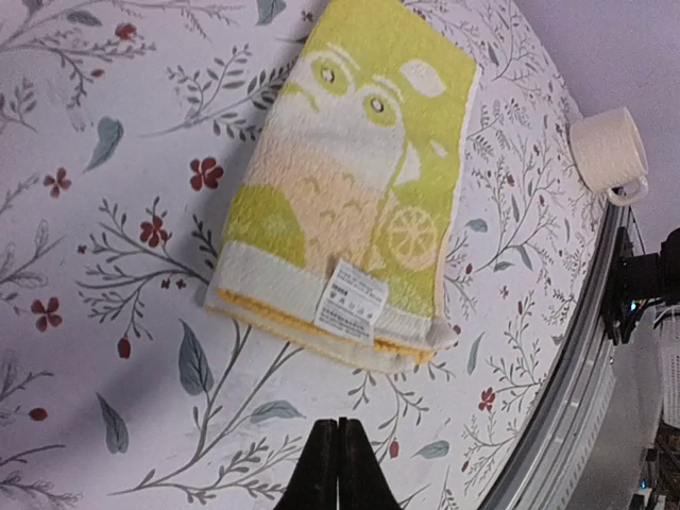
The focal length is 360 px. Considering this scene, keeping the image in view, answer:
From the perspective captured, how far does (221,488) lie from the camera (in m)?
0.13

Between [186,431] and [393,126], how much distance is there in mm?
190

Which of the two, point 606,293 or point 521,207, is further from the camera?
point 606,293

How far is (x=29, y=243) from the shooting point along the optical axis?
0.11 meters

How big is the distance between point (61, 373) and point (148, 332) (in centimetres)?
4.3

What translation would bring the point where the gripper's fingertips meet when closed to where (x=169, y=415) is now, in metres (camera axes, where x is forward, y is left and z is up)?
(0.036, 0.070, -0.017)

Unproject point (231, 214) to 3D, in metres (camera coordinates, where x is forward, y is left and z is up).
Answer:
(0.138, 0.041, 0.014)

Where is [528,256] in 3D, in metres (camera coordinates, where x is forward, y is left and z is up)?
(0.278, -0.163, -0.006)

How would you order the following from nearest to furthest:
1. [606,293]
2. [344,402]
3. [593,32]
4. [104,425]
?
[104,425]
[344,402]
[606,293]
[593,32]

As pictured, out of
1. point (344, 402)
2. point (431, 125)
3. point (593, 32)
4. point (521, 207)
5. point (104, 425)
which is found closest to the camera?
point (104, 425)

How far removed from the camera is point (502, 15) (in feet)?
1.22

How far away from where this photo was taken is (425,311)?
0.601ft

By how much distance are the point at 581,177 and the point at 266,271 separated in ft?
1.44

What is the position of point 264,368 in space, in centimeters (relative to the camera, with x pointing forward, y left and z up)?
(15.4, 3.2, -5.3)

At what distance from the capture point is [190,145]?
15.4cm

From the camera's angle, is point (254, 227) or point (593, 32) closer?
point (254, 227)

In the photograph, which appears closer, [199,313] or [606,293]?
[199,313]

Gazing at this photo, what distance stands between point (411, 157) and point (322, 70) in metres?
0.07

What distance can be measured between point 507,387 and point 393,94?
22.2 centimetres

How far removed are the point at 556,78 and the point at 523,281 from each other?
357mm

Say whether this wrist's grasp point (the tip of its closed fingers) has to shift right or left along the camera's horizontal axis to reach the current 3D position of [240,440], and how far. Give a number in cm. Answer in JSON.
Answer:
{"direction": "left", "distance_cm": 4.3}

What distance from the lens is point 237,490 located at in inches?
5.33

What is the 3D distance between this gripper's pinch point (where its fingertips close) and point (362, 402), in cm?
8.8

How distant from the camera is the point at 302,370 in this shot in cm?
16.3

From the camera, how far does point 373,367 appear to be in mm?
172

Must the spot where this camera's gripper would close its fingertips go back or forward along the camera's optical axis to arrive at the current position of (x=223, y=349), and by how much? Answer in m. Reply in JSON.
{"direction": "forward", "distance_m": 0.053}

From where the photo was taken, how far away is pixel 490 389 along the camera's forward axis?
22.8cm
